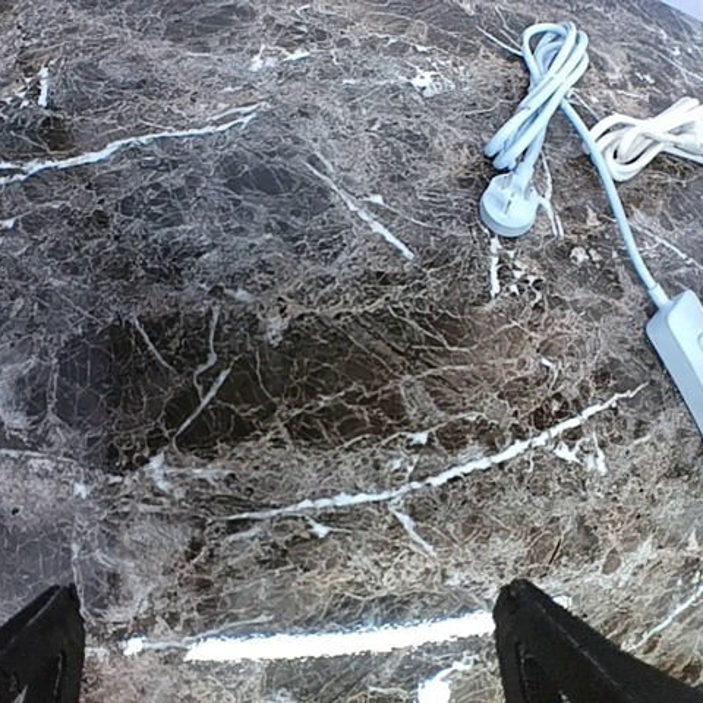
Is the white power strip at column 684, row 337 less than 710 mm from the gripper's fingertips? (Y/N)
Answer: Y
